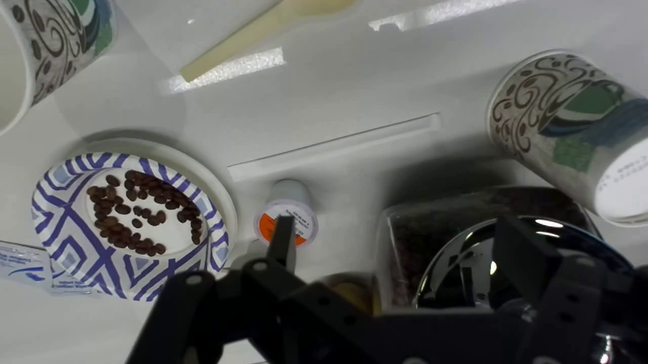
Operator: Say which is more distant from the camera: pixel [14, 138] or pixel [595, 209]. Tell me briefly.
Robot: Pixel [14, 138] sits farther back.
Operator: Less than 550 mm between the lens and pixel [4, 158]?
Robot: yes
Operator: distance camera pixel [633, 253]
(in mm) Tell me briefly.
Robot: 371 mm or so.
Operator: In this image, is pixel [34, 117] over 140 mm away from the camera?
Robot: yes
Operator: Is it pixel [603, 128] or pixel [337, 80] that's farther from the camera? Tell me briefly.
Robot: Pixel [337, 80] is the farther one.
